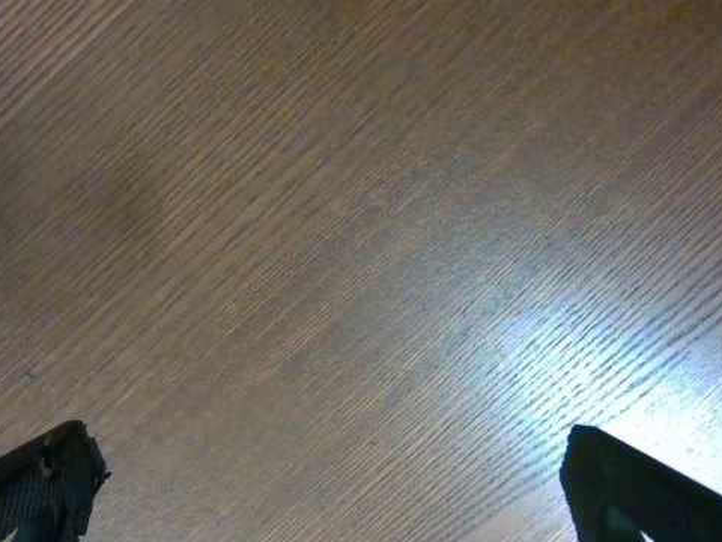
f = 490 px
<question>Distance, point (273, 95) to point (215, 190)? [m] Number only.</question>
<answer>0.043</answer>
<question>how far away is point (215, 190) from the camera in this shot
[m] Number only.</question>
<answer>0.185</answer>
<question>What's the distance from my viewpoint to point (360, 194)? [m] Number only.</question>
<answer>0.197</answer>
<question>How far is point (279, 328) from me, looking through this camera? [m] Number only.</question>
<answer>0.197</answer>
